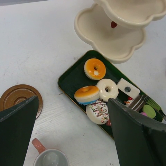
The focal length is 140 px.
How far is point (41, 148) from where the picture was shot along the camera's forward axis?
0.895 ft

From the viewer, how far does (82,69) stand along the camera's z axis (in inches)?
17.08

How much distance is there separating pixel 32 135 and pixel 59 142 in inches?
2.78

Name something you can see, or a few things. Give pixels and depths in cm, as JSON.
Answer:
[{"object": "tray", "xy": [71, 81], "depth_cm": 41.1}]

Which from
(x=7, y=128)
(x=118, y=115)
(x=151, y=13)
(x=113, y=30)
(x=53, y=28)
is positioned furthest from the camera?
(x=113, y=30)

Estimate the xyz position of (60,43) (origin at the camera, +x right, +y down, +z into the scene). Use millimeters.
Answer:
(-74, -130, 449)

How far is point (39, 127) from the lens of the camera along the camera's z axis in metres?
0.346

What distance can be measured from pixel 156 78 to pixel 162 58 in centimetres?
10.3

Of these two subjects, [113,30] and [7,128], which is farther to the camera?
[113,30]

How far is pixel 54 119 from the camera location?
0.362 m

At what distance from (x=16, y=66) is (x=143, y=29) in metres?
0.495

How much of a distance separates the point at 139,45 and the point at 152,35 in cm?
11.0

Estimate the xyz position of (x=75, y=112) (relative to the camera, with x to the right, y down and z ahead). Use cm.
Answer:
(-2.0, 8.4, 38.3)

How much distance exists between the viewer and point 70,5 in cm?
51.7

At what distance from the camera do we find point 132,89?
407 mm

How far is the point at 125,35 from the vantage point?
52.8 cm

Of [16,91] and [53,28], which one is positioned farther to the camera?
[53,28]

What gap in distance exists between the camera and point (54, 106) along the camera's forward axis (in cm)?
37.4
